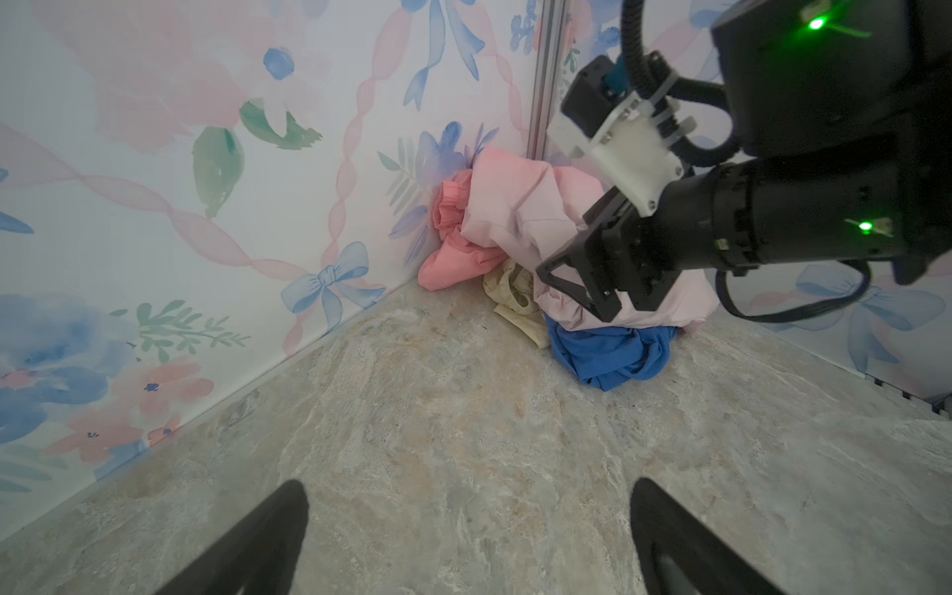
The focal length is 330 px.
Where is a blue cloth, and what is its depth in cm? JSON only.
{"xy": [610, 356], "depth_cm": 44.1}
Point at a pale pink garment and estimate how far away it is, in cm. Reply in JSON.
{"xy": [530, 199], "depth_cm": 49.6}
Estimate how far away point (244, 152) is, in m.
0.366
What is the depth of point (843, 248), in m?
0.158
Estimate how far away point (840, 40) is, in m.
0.121
